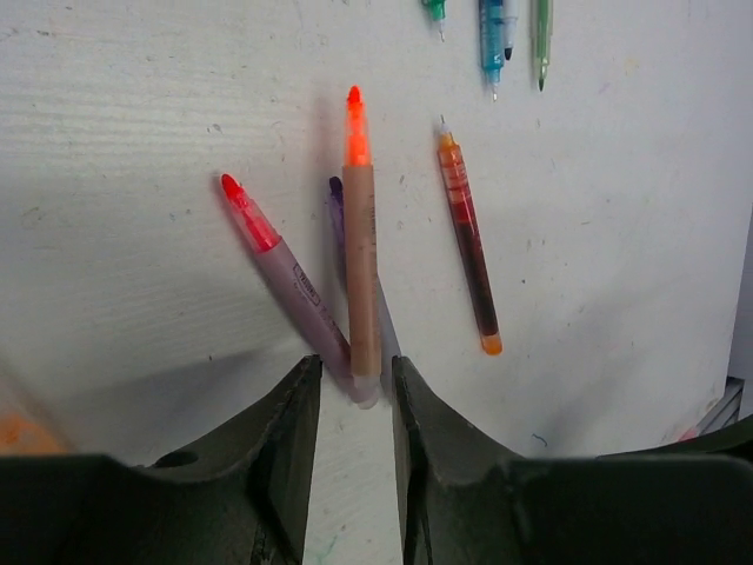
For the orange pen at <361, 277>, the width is 0.01 m.
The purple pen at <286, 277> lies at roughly 0.15 m from the camera.
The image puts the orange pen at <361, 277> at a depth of 0.16 m.
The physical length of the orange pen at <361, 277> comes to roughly 0.11 m.
